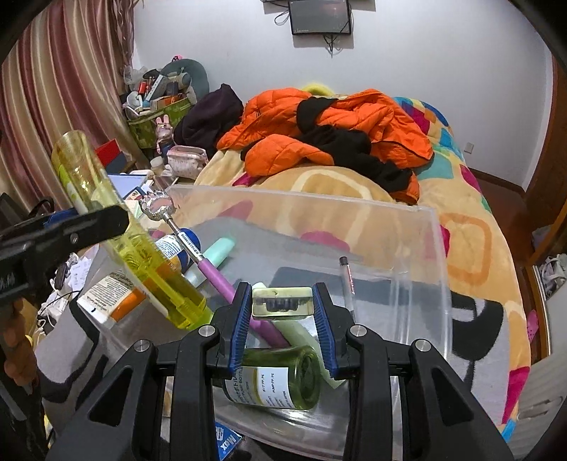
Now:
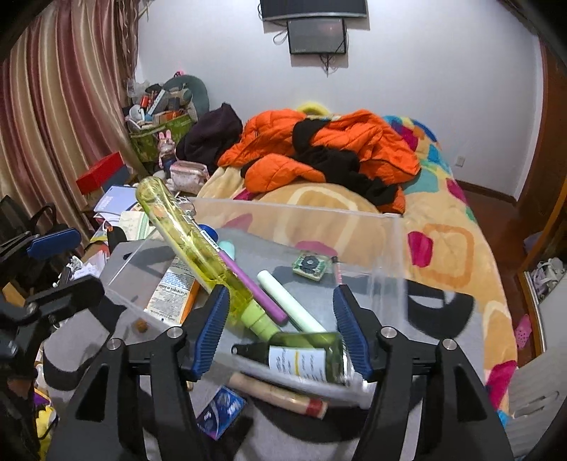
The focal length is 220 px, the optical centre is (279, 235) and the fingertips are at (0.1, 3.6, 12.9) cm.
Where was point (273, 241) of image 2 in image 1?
[276, 231]
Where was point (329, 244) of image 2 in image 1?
[339, 235]
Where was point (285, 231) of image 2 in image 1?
[289, 221]
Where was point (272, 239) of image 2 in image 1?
[275, 229]
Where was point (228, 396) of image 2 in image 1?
[222, 431]
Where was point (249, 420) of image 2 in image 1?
[247, 453]
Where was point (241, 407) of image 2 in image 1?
[237, 442]
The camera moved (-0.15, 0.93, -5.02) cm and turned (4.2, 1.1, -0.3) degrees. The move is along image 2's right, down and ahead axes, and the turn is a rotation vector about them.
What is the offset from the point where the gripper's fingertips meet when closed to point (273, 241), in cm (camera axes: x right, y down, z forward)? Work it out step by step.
Match in image 1: (276, 231)
Lens distortion: small
Corrected for the turn = (276, 231) rotated by (-4.2, -1.1, 0.3) degrees = (272, 247)
Shift in y = 247 − 241 = 6 px, too small to triangulate
Depth by eye ≈ 25.7 cm
Right of the camera = (x − centre x) × depth ÷ focal length = (273 − 279) × 25.7 ÷ 220 = -0.7 cm
Down from the camera = (y − centre y) × depth ÷ focal length = (241 − 235) × 25.7 ÷ 220 = 0.7 cm
From the fingertips = (right, down, depth) − fingertips = (-0.7, 0.7, 25.7) − (0.1, 3.6, 12.9) = (-0.8, -2.9, 12.8) cm
Between the fingers? no
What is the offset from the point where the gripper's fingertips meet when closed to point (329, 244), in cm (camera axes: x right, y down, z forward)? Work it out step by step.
Match in image 1: (339, 235)
Lens distortion: small
Corrected for the turn = (339, 235) rotated by (-4.2, -1.1, 0.3) degrees = (335, 251)
Shift in y = 251 − 244 = 7 px, too small to triangulate
Depth by eye ≈ 23.1 cm
Right of the camera ≈ 5.4 cm
Down from the camera ≈ 0.9 cm
From the fingertips = (right, down, depth) − fingertips = (5.4, 0.9, 23.1) − (0.1, 3.6, 12.9) = (5.3, -2.7, 10.2) cm
Between the fingers? no
